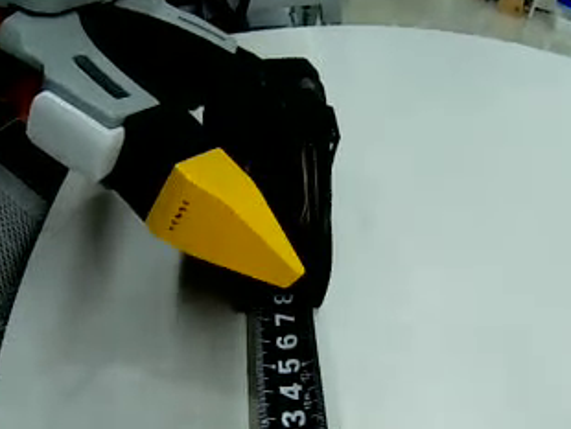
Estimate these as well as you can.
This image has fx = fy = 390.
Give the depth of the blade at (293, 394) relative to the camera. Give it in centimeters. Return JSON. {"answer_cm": 11.5}
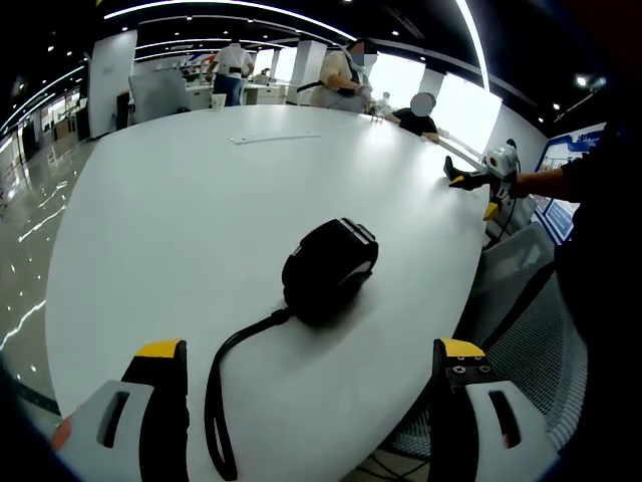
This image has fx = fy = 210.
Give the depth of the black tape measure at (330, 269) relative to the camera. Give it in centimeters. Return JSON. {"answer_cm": 15.0}
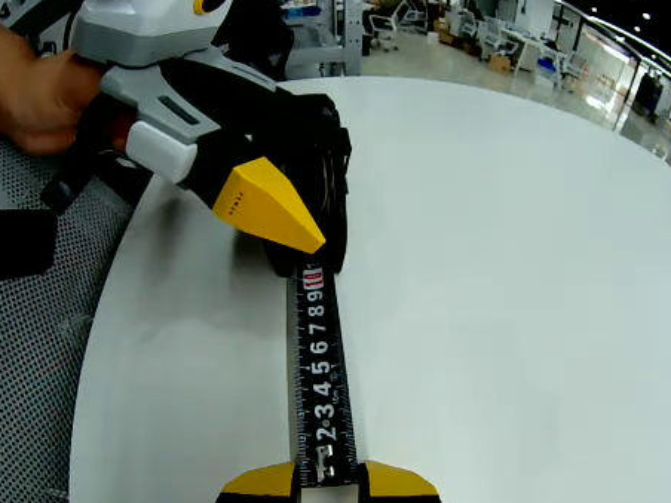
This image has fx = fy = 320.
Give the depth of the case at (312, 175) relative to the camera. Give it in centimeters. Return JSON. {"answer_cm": 15.7}
